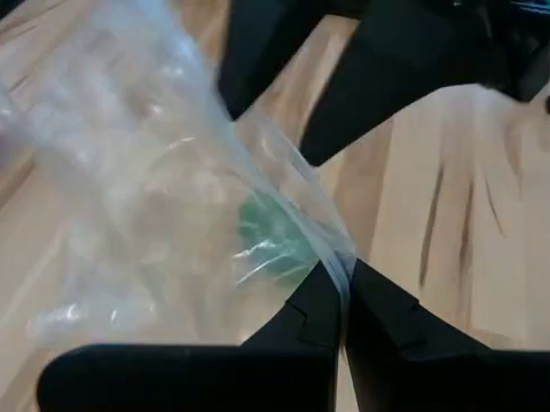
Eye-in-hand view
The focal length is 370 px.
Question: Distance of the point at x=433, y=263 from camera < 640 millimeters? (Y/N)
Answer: Y

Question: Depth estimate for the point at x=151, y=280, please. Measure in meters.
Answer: 0.318 meters or so.

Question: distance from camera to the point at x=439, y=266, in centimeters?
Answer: It's roughly 31.6 centimeters from the lens.

